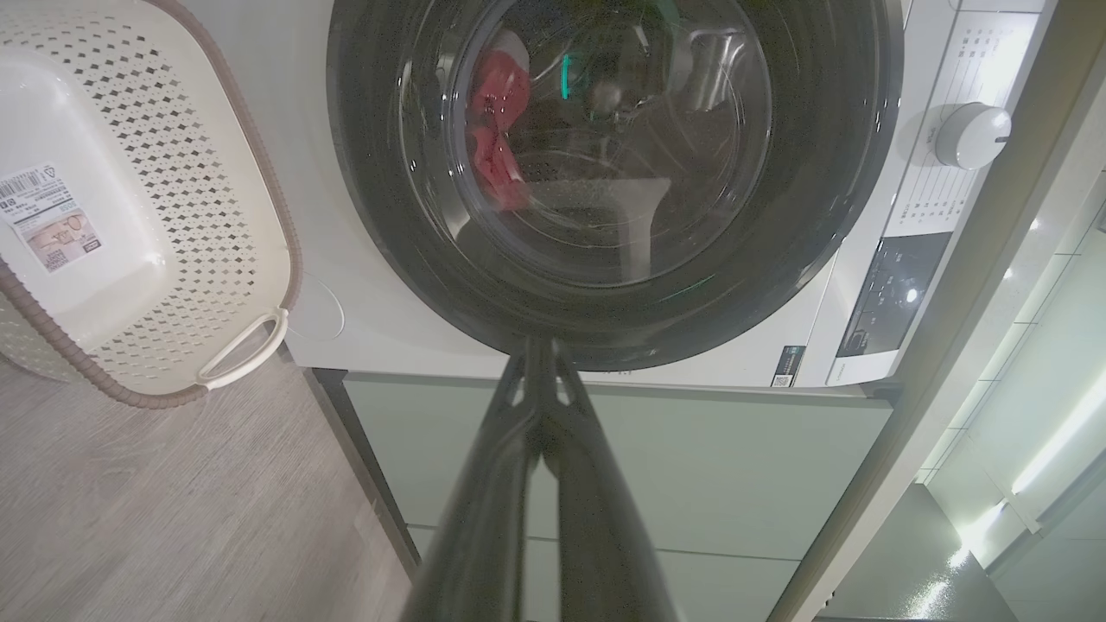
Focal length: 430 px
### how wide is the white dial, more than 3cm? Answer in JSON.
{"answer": true}

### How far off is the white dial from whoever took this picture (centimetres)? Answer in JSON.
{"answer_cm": 36}

